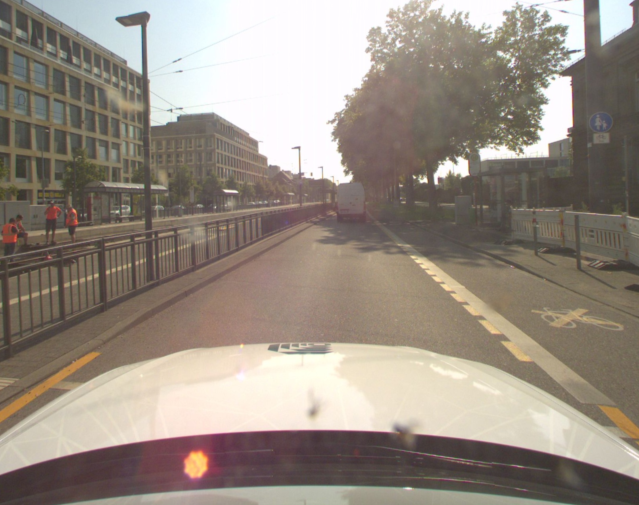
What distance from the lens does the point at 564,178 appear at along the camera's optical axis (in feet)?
95.7

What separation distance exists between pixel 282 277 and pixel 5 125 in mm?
45826

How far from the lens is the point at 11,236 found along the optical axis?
13.2 m

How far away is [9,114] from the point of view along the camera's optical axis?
37.0 meters

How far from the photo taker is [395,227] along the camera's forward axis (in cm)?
2110

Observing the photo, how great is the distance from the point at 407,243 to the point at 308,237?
13.1 ft

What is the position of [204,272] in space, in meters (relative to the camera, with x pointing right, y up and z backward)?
(-2.30, -0.38, -7.62)

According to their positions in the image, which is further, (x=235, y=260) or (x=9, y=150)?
(x=9, y=150)

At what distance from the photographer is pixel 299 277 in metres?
7.63

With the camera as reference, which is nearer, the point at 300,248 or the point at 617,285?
the point at 617,285

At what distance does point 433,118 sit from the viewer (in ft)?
78.1

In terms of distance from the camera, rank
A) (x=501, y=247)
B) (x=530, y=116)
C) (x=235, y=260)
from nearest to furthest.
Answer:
(x=235, y=260) → (x=501, y=247) → (x=530, y=116)

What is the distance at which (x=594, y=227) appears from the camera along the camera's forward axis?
9291 millimetres

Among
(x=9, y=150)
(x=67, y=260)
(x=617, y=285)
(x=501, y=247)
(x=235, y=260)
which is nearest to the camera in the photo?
(x=67, y=260)

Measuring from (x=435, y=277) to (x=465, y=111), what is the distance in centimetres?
2760

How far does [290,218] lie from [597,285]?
13.2 m

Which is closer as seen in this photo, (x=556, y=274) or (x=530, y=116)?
(x=556, y=274)

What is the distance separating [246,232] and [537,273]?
24.3 ft

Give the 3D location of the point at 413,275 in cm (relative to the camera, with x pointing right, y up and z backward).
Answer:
(184, -43, -791)

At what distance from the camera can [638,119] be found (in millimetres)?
20821

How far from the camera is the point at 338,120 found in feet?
107

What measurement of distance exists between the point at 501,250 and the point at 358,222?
14494 millimetres

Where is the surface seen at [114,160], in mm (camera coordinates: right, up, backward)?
(-31454, 13884, -55684)
